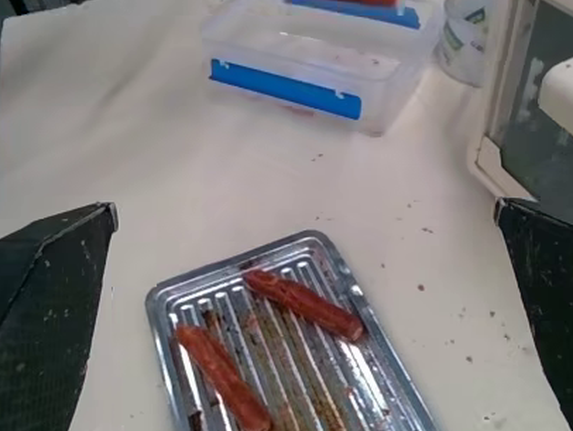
| the surface at column 467, row 209 range from camera (cm) | 43 |
| the surface at column 31, row 373 to the surface at column 140, row 110 dist (cm) | 51 |
| the surface at column 76, row 373 range from camera (cm) | 8 |
| direct distance the surface at column 467, row 209–the surface at column 76, row 373 (cm) | 38 |
| range to the surface at column 54, row 370 (cm) | 8 |
